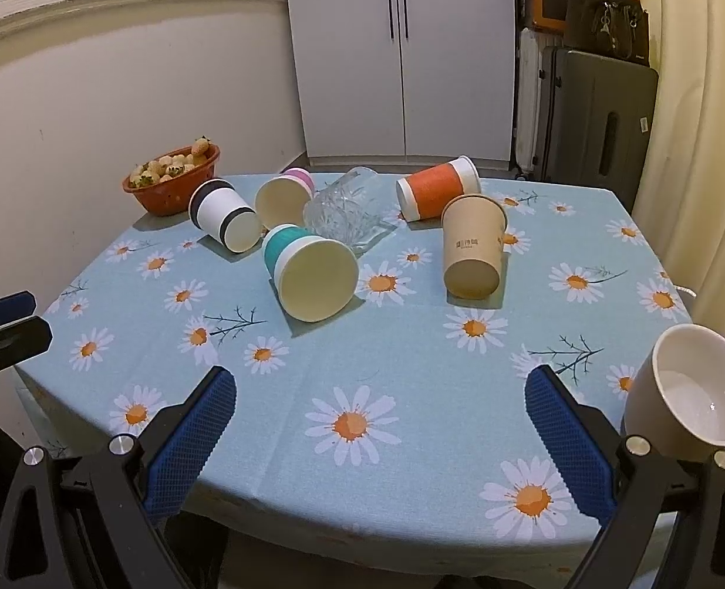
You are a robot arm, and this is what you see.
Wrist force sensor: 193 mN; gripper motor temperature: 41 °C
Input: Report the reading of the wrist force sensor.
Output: 193 mN
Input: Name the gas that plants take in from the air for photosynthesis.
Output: Carbon dioxide
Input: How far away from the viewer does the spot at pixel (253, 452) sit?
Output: 9 inches
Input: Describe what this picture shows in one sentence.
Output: Several paper cups, most of them tipped over, lie on a table with a light blue daisy-patterned tablecloth, along with a clear plastic item, a basket of pale fruit and a white mug, with gripper fingers in the foreground.
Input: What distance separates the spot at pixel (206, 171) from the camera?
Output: 21 inches
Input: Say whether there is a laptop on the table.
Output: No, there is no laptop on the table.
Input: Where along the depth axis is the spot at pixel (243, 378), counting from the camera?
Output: 11 inches
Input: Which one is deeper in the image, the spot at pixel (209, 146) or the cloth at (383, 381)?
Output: the spot at pixel (209, 146)
